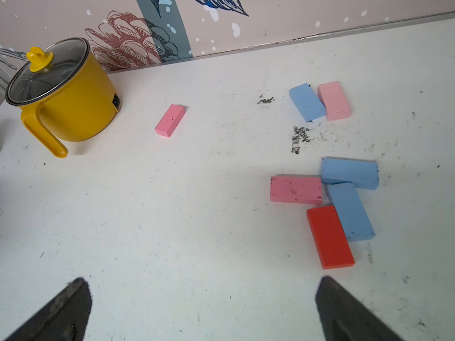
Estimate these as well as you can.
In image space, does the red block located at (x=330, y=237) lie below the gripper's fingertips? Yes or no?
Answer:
No.
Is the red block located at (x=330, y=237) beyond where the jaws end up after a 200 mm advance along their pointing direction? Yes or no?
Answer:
No.
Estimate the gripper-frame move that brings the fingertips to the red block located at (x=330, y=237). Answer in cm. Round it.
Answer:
right 14; down 10; forward 13
